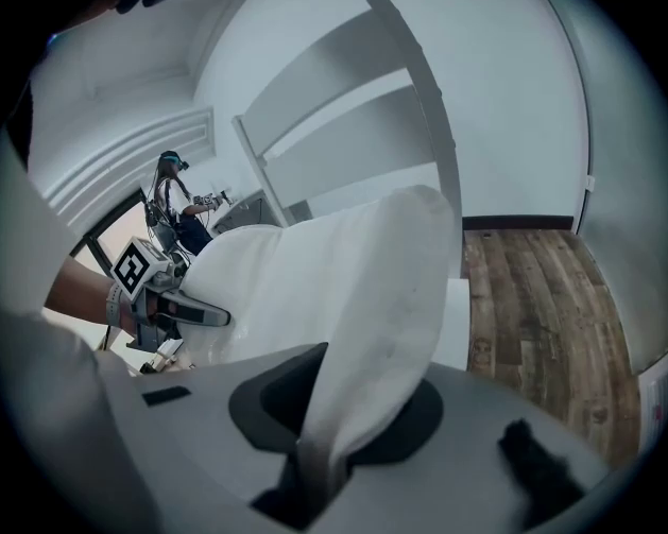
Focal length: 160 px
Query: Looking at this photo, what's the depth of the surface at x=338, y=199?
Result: 1401mm.
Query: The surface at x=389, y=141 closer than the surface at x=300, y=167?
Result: Yes.
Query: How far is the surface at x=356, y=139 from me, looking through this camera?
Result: 190mm.
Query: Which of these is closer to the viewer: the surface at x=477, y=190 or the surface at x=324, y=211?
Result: The surface at x=477, y=190.
